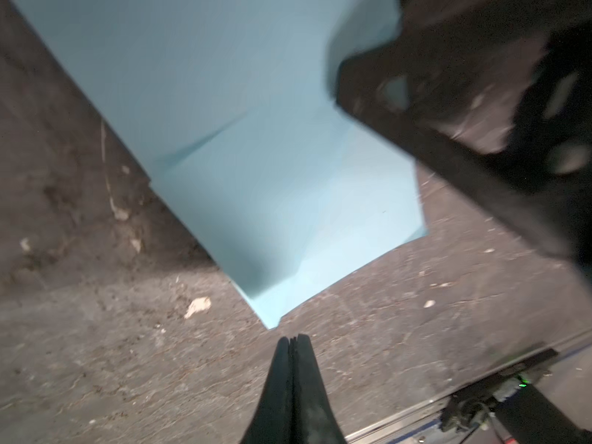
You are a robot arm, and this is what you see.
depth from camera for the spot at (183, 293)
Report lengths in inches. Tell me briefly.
From where the picture was taken, the spot at (183, 293) is about 4.2 inches away.
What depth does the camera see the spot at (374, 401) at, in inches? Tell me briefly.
The spot at (374, 401) appears at a camera distance of 9.1 inches.
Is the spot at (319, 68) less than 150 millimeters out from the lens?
Yes
